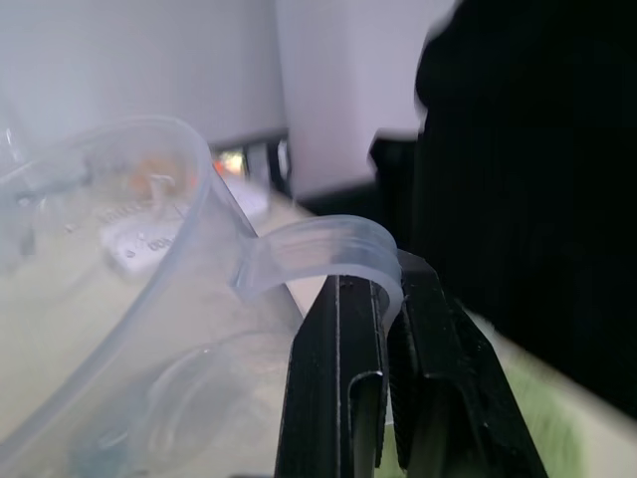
The camera is separated from the spot at pixel column 506, row 410 by 0.058 m.
Relative to the camera, the spot at pixel column 358, row 224 sits at a depth of 0.085 m.
The depth of the spot at pixel column 484, row 362 is 0.062 m.
Seen from the camera, the spot at pixel column 416, row 350 lies at a depth of 0.061 m.
